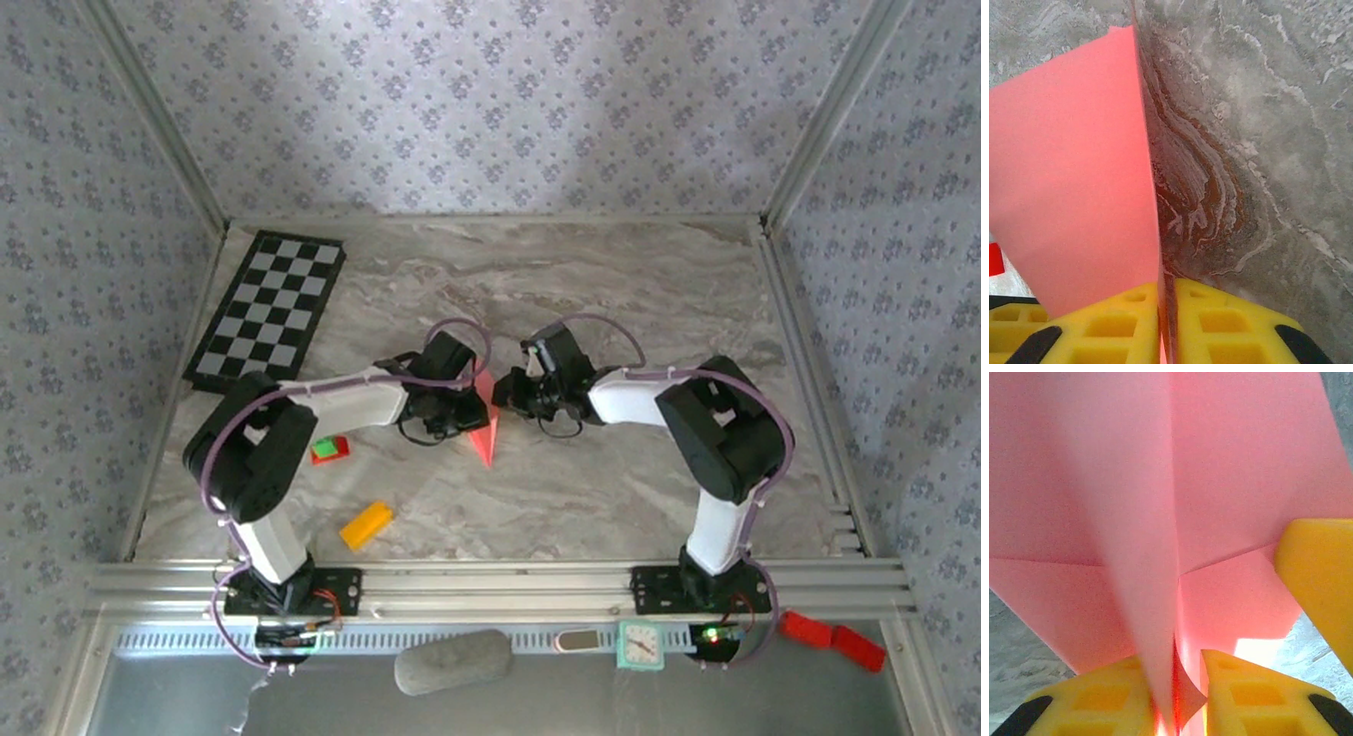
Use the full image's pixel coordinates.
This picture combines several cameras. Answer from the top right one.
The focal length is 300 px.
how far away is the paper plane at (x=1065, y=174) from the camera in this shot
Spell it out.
eleven centimetres

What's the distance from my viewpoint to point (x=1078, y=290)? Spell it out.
eleven centimetres

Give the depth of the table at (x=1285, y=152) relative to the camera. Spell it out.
eight centimetres

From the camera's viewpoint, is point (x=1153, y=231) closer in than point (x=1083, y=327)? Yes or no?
no

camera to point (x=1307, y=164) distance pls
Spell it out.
eight centimetres

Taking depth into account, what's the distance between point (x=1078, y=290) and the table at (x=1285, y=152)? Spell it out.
nine centimetres

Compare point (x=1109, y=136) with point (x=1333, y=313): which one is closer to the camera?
point (x=1333, y=313)

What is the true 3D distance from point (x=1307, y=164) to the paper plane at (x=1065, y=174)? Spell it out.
eight centimetres

